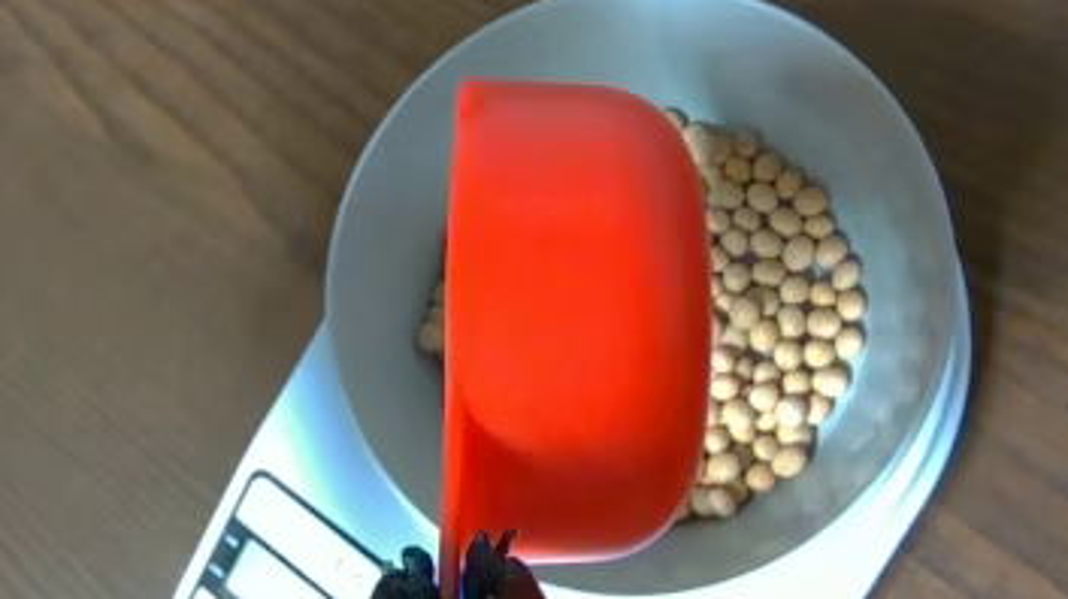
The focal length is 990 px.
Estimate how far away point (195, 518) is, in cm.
31.1
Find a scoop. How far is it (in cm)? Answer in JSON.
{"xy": [579, 270], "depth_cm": 10.1}
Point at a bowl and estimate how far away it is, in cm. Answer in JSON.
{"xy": [688, 43], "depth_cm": 20.2}
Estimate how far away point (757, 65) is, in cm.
19.7
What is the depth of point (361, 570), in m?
0.264
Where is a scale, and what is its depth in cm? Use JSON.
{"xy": [319, 521], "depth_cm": 27.0}
